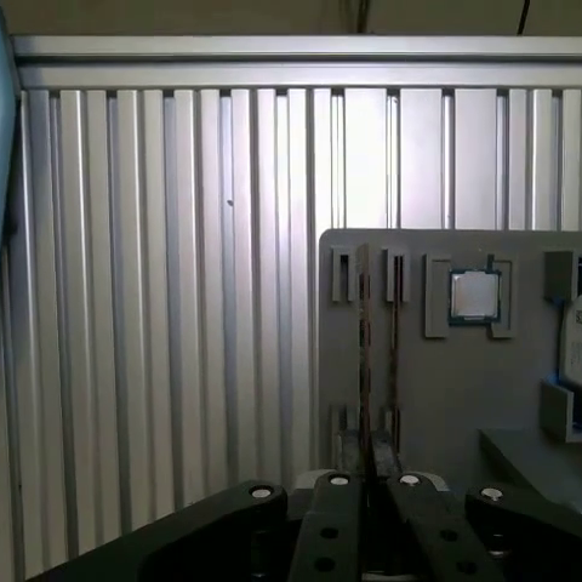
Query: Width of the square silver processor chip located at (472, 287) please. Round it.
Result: 3 cm
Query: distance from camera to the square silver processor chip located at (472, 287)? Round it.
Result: 33 cm
